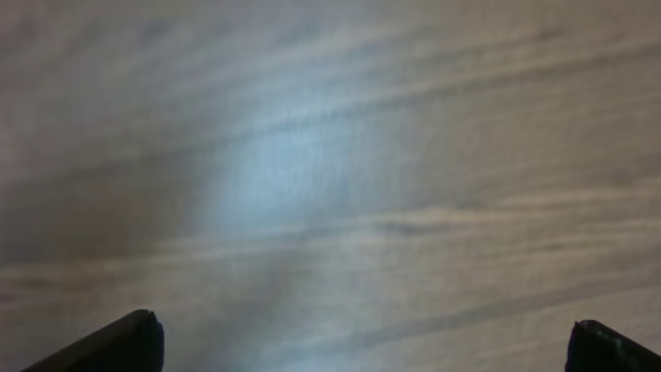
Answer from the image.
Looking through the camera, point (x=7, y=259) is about 0.230 m away.
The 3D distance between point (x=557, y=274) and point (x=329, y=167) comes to 0.189 m.
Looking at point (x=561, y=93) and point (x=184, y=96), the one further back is point (x=561, y=93).
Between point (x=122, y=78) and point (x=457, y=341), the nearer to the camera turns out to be point (x=122, y=78).
